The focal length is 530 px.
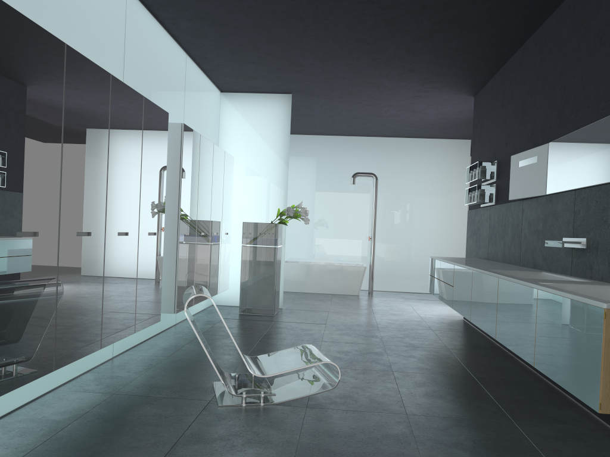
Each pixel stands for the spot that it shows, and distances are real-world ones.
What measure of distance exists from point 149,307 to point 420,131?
28.1 feet

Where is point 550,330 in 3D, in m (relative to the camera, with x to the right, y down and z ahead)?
(1.55, 0.57, 3.34)

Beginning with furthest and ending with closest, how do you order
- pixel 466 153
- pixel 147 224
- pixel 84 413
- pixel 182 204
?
pixel 466 153 > pixel 182 204 > pixel 147 224 > pixel 84 413

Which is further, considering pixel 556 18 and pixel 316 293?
pixel 316 293

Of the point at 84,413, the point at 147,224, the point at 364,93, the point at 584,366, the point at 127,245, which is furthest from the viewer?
the point at 364,93

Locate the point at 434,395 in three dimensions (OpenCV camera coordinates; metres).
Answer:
(1.13, 1.36, 4.61)

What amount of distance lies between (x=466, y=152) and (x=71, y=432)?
11.3m

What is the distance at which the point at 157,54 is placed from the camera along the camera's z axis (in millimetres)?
6257

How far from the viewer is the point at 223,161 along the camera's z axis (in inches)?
317

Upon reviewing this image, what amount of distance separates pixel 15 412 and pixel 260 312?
4.93 m

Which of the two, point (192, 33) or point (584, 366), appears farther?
point (192, 33)

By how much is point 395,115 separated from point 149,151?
6.63 m

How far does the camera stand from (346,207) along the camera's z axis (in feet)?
42.6

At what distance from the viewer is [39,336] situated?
3.38 meters

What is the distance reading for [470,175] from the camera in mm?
8035

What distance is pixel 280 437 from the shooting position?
11.5 feet

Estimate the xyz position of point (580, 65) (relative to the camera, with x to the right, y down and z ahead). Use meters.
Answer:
(2.51, -1.59, 4.81)

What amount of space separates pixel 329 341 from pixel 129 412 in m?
3.26

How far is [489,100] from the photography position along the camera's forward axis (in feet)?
26.1

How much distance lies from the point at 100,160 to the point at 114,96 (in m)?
0.58

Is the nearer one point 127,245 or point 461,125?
point 127,245

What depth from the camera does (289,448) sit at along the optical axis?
3.34m

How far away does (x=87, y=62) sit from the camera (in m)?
3.84
